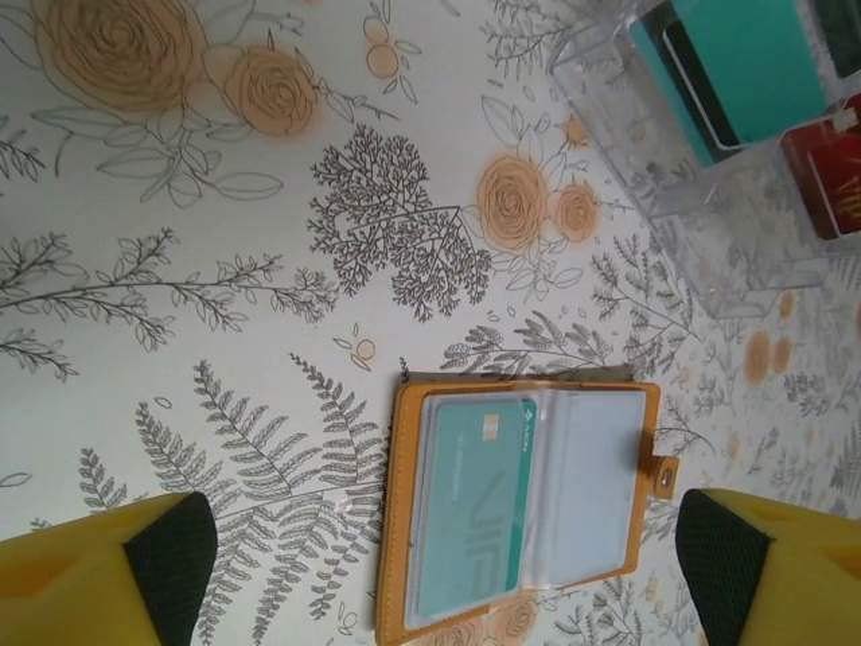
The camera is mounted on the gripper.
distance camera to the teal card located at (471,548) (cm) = 21.8
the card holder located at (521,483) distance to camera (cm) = 23.1
